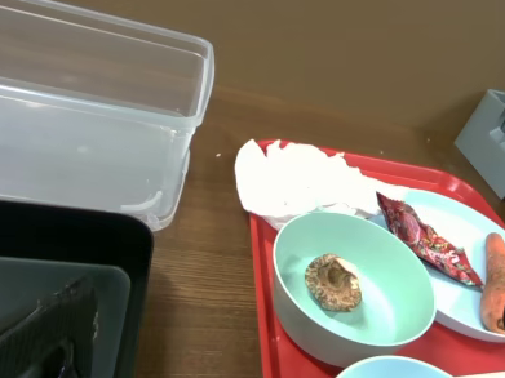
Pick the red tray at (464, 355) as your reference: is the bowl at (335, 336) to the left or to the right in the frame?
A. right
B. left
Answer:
B. left
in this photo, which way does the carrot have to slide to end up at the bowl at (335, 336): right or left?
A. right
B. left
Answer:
B. left
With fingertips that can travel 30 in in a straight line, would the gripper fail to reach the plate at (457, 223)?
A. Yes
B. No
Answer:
B. No
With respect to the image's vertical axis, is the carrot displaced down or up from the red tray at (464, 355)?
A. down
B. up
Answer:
B. up
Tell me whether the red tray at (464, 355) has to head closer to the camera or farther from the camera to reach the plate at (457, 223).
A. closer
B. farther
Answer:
B. farther
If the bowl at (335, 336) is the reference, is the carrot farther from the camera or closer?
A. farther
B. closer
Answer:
A. farther
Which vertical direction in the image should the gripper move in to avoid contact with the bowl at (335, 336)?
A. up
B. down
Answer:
A. up
